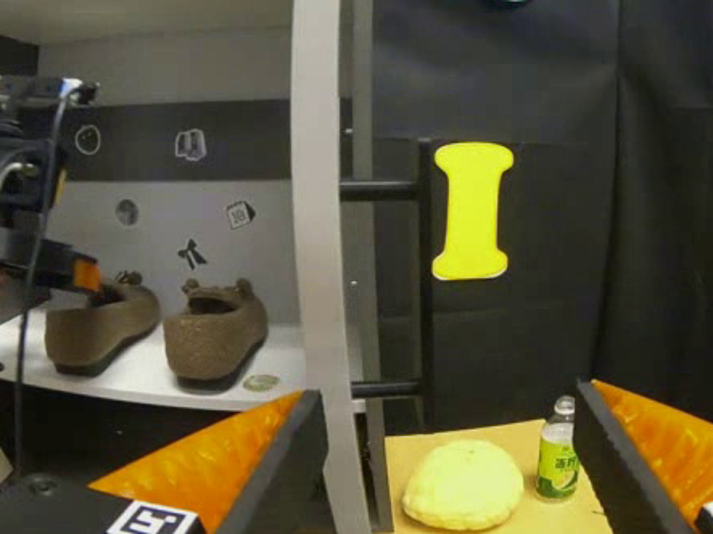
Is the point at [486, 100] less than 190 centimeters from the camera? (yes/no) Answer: yes
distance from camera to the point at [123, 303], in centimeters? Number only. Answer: 58
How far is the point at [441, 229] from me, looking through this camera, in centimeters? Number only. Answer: 107
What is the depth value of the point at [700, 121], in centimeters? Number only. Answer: 78
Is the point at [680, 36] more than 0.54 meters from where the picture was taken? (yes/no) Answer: yes
